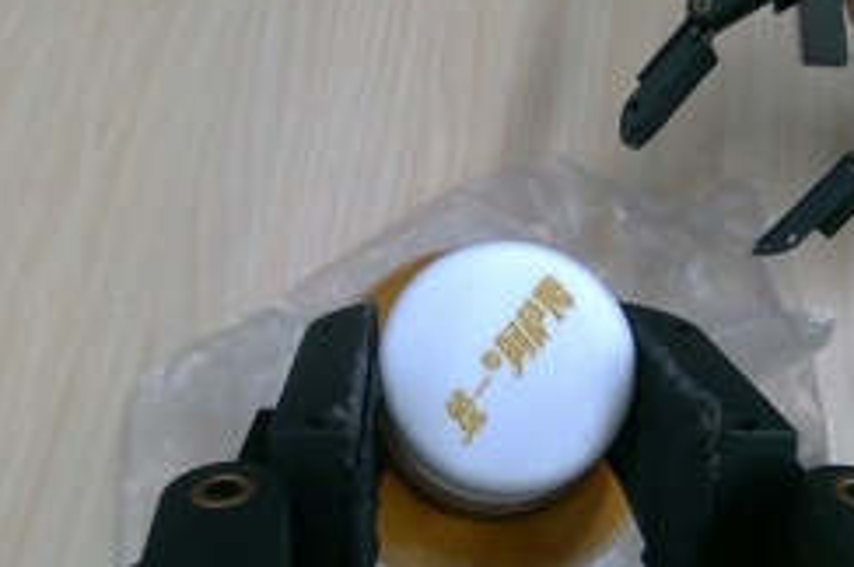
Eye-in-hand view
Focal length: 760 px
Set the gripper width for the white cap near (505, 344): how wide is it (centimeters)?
3.0 centimeters
